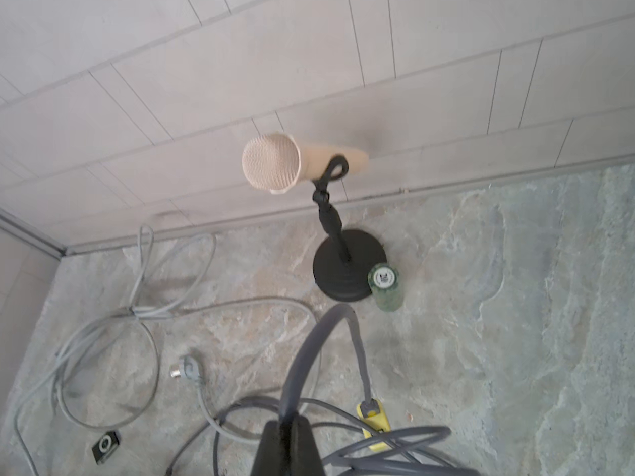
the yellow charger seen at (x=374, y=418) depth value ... 442 millimetres
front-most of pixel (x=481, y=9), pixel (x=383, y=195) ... pixel (x=481, y=9)
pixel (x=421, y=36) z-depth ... 391 millimetres
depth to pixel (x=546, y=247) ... 494 millimetres
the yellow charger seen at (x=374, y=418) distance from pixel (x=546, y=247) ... 314 millimetres
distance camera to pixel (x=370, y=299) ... 523 millimetres
